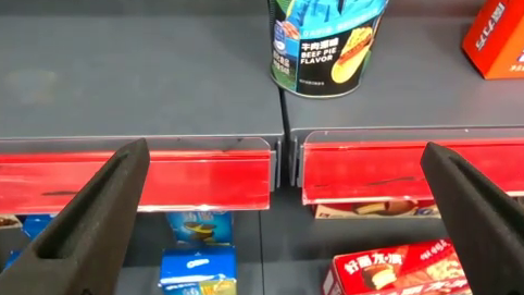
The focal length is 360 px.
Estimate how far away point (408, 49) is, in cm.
26.5
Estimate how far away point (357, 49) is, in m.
0.207
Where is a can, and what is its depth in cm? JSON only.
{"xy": [327, 0], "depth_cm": 18.3}
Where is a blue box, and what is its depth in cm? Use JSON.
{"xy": [197, 284], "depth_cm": 43.8}
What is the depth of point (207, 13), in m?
0.295
